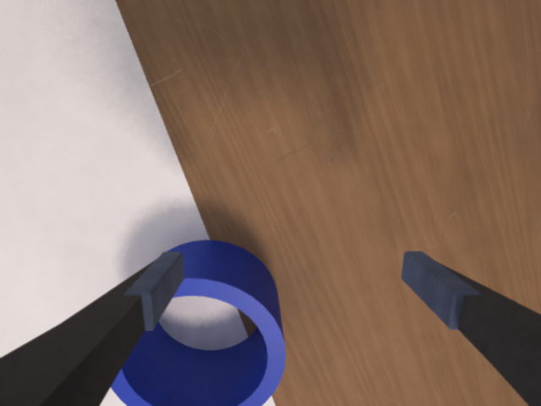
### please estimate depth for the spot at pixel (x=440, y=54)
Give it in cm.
15.7cm

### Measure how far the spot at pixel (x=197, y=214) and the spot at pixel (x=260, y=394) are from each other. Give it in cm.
10.8cm

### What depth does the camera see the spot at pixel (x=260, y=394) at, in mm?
152mm

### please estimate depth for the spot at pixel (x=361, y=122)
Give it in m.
0.165m

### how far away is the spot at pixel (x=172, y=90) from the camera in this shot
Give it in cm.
15.5cm

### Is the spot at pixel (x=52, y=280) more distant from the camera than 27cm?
nope

